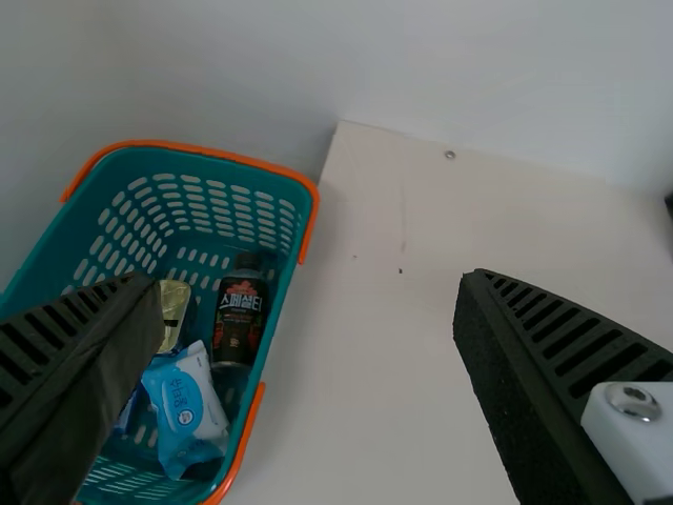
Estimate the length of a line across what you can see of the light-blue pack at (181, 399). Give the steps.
Actual size ≈ 13.1 cm
Edges: (168, 356), (200, 462)
Apparent size = √((200 - 168)² + (462 - 356)²) = 111 px
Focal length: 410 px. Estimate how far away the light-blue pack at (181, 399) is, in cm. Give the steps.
Depth = focal length · actual size / apparent size = 410 · 13.1 / 111 = 48.4 cm
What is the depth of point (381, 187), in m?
0.555
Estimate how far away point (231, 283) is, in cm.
55.2
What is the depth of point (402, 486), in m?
0.390
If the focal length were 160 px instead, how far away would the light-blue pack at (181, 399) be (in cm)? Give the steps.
Depth = focal length · actual size / apparent size = 160 · 13.1 / 111 = 18.9 cm
